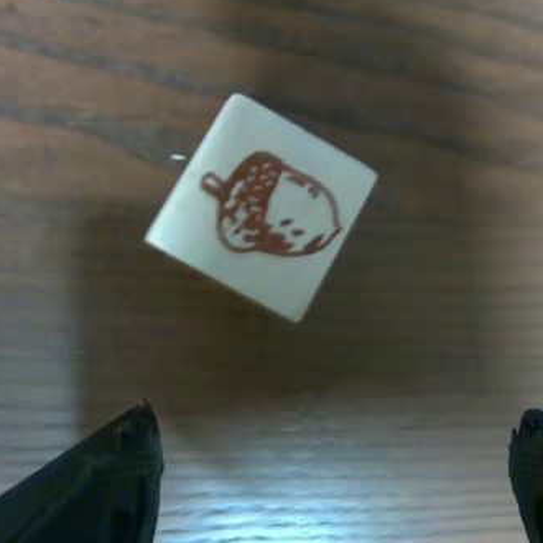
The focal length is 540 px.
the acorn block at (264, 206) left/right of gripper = left
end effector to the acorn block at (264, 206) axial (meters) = 0.016
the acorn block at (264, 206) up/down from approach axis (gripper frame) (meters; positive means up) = 0.038
